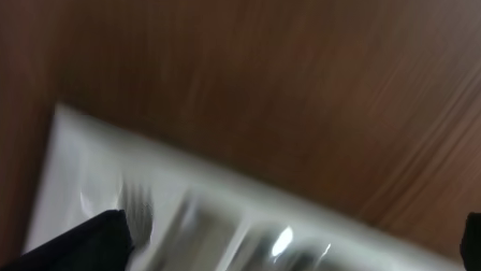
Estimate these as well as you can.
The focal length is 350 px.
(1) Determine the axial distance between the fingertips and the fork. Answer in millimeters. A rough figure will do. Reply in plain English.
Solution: The forward offset of the fork from the gripper's fingertips along the gripper's pointing direction is 141 mm.
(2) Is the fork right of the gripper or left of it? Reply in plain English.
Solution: Horizontally, the fork is offset from the gripper to the left.
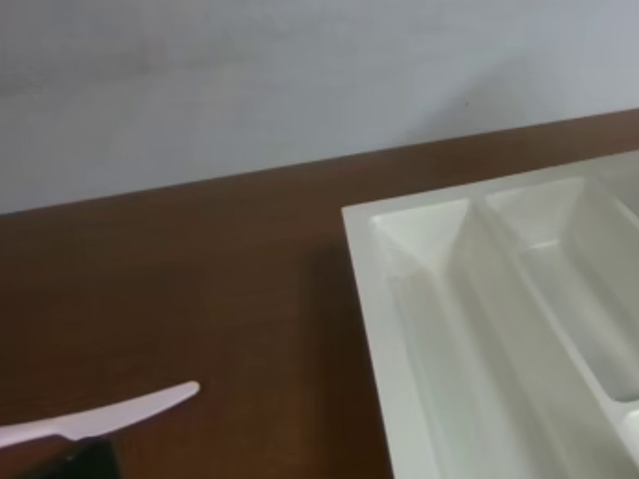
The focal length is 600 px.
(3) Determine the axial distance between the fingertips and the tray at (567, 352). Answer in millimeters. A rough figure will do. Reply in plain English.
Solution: The forward offset of the tray from the gripper's fingertips along the gripper's pointing direction is 159 mm.
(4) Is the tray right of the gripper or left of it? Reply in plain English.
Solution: Horizontally, the tray is offset from the gripper to the right.
